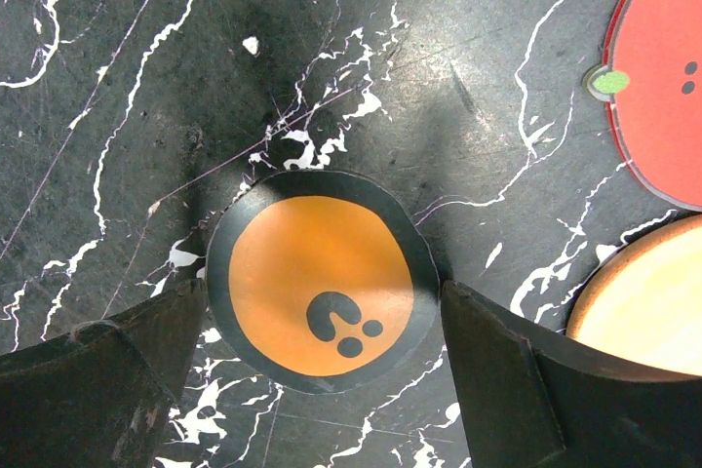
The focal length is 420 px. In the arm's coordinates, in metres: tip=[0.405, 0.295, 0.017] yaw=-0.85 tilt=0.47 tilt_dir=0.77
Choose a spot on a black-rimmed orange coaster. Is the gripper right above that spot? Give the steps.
Black-rimmed orange coaster: at (322, 277)
Spot straight below the gripper: (319, 286)
Error right in the picture ≈ 0.001 m
Error up in the picture ≈ 0.003 m
Picture right, in the arm's axes = (cos(yaw), sin(yaw)) = (cos(-0.85), sin(-0.85)) = (0.660, -0.751)
Picture up, in the arm's axes = (-sin(yaw), cos(yaw)) = (0.751, 0.660)
Move = error right · picture right + error up · picture up = 0.001 · (0.660, -0.751) + 0.003 · (0.751, 0.660) = (0.003, 0.001) m
Target = tip + move = (0.405, 0.295) + (0.003, 0.001) = (0.408, 0.296) m
Length of the move = √(0.003² + 0.001²) = 0.003 m
Lined up (within 0.02 m)? 0.003 < 0.02, so yes
